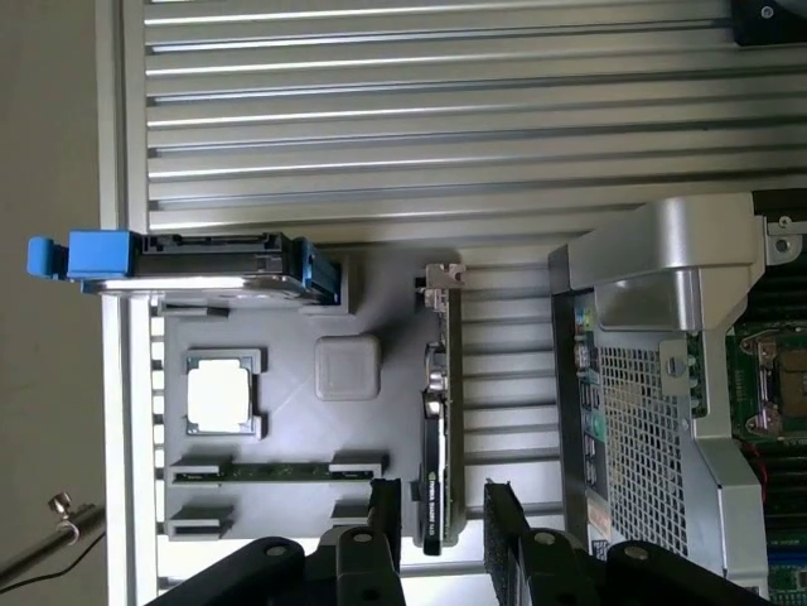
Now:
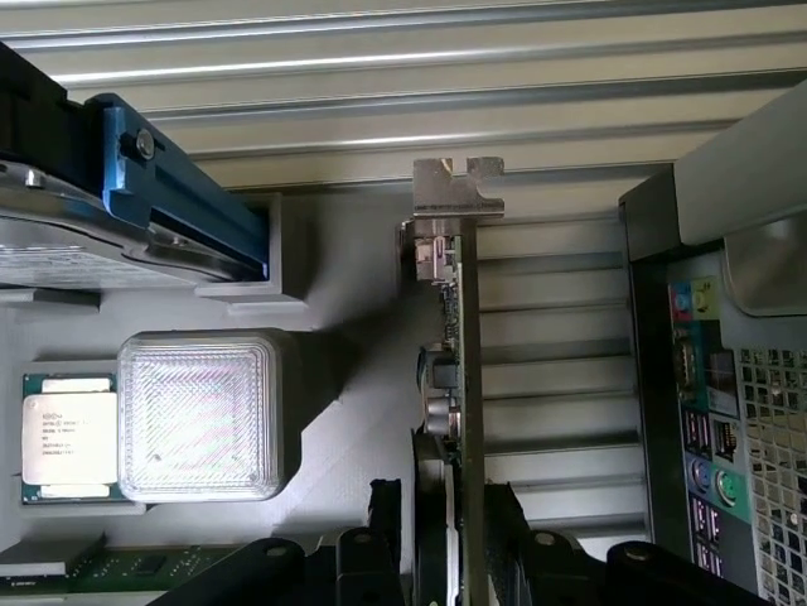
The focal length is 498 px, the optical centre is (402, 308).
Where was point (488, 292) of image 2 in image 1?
[469, 310]
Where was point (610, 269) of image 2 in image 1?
[543, 297]
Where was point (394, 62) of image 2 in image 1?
[411, 165]
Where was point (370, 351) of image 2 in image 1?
[395, 346]
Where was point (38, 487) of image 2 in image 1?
[197, 425]
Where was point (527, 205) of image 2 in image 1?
[493, 256]
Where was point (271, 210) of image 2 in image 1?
[342, 264]
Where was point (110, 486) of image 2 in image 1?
[240, 425]
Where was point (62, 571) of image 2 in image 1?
[216, 471]
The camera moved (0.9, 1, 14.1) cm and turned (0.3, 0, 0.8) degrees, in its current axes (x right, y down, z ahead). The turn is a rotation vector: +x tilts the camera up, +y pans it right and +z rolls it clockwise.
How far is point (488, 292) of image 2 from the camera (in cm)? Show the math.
Match in image 1: (469, 310)
Lens distortion: small
With the camera's turn undone = (469, 310) rotated by (-0.3, 0, -0.8) degrees = (469, 312)
Parallax in y = 312 - 292 = 20 px
Pixels from centre = 312 - 308 = 4 px
Depth = (focal length * move down - pixels from centre * move ahead) / parallax = (498 * 1 - 4 * 14.1) / 20 = (498 - 56.4) / 20 = 441.6 / 20 = 22.1 cm
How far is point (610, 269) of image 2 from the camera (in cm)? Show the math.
Match in image 1: (543, 297)
Lens distortion: small
With the camera's turn undone = (543, 297) rotated by (-0.3, 0, -0.8) degrees = (543, 298)
Parallax in x = 543 - 610 = -67 px
Pixels from centre = 543 - 402 = 141 px
Depth = (focal length * move right - pixels from centre * move ahead) / parallax = (498 * 0.9 - 141 * 14.1) / (-67) = (448.2 - 1988.1) / (-67) = -1539.9 / (-67) = 23.0 cm
